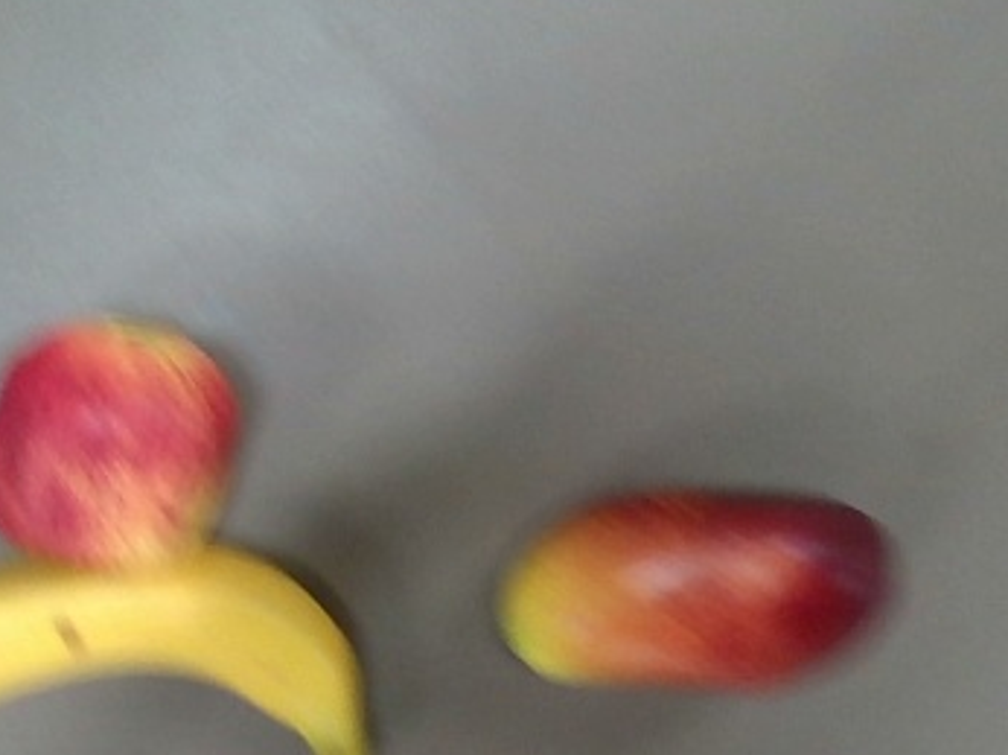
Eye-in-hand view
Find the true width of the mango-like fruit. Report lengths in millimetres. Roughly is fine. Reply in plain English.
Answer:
It's about 61 mm across.
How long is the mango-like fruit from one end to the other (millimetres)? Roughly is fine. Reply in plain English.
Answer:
around 120 mm
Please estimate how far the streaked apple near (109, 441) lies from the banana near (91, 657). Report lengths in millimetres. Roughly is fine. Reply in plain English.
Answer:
About 77 mm apart.
